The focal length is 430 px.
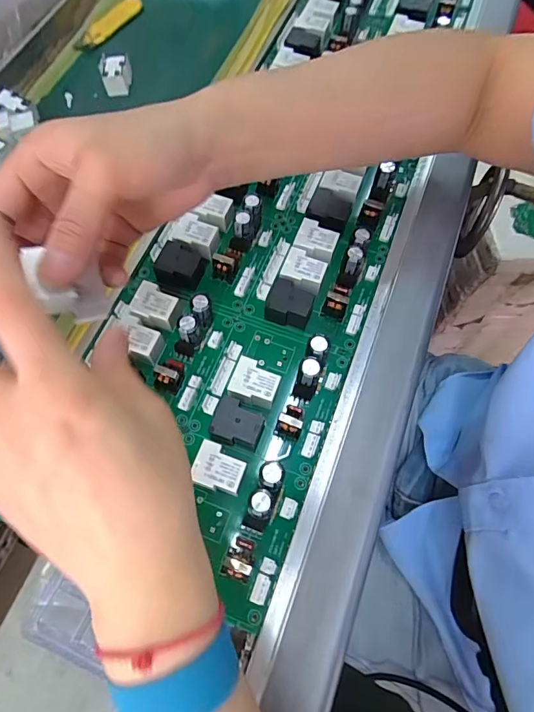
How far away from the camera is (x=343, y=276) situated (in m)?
0.332

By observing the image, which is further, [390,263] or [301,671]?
[390,263]

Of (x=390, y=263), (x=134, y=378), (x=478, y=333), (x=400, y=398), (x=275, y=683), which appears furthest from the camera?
(x=478, y=333)

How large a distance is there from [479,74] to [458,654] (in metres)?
0.436

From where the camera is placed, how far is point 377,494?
0.871 feet

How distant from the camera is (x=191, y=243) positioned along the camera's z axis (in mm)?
333

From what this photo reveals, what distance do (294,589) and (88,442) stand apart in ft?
0.542

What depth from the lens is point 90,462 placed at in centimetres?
14.8

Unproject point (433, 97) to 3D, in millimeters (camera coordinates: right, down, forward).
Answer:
(102, -159, 270)

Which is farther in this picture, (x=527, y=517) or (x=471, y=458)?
(x=471, y=458)

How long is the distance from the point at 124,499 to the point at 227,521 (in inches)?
5.19

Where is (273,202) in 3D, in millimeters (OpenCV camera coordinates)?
(5, -131, 369)

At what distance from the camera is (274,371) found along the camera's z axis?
0.311 meters

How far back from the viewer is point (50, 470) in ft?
0.486

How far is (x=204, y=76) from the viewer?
0.525m

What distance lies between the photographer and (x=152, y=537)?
153 mm

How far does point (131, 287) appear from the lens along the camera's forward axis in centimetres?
33.6

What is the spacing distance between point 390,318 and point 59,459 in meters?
0.244

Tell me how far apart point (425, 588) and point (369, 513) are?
17.2 cm

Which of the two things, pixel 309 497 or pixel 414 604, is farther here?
pixel 414 604

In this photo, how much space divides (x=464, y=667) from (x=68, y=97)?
630mm

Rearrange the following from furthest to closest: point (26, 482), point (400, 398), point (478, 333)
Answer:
point (478, 333) > point (400, 398) > point (26, 482)

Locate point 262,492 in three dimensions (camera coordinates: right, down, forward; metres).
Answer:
(-0.003, 0.082, 0.253)
